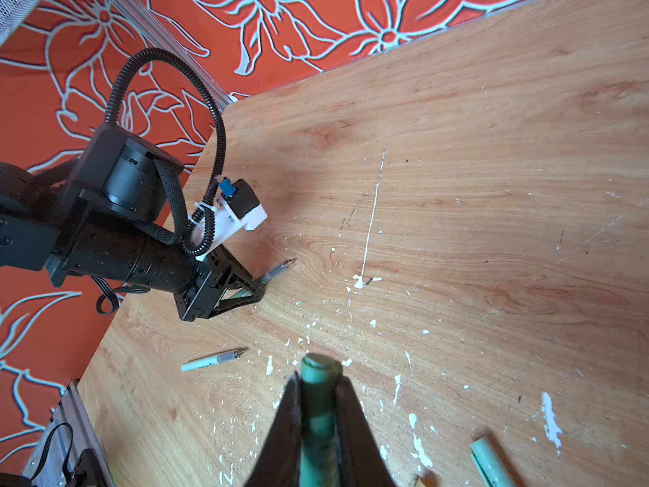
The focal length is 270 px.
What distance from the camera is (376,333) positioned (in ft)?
0.886

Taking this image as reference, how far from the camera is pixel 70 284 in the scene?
22.40 inches

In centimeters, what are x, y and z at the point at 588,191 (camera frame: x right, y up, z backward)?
(21.3, 4.0, -22.3)

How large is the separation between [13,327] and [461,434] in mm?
758

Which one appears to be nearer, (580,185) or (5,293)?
(580,185)

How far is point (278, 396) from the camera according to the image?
0.301 metres

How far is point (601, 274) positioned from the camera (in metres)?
0.200

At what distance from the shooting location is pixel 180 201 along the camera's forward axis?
25.0cm

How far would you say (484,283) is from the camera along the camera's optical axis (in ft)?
0.776

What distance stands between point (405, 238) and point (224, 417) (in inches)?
11.37

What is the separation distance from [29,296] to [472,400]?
29.79 inches

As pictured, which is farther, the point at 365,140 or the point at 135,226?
the point at 365,140

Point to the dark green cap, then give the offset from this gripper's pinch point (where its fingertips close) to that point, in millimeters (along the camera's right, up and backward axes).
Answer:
[319,376], offset (1, 9, 10)

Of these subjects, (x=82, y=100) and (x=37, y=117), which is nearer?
(x=37, y=117)

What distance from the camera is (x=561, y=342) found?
19.7 cm

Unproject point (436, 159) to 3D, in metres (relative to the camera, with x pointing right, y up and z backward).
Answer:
(0.127, 0.091, -0.311)

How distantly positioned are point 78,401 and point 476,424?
2.313ft

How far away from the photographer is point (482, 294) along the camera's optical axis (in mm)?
235
